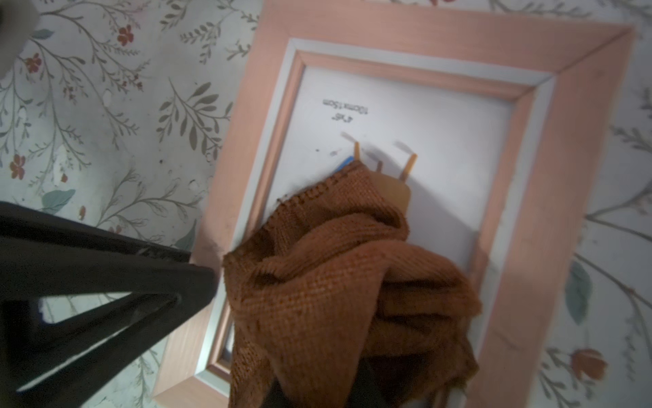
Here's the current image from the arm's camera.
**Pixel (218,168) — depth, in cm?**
about 12.1 centimetres

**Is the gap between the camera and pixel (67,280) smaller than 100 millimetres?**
yep

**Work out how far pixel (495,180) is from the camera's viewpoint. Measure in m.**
about 0.098 metres

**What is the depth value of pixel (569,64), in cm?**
about 9.0 centimetres

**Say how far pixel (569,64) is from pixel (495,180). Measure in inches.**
about 1.9 inches

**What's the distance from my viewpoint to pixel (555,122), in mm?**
about 89 millimetres

